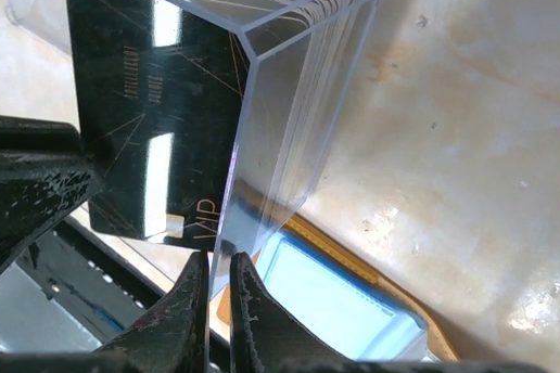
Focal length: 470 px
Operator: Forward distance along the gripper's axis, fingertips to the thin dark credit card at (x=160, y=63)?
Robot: 16 mm
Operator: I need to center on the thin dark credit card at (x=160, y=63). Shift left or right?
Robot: left
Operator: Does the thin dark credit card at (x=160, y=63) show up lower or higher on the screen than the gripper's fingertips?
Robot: higher
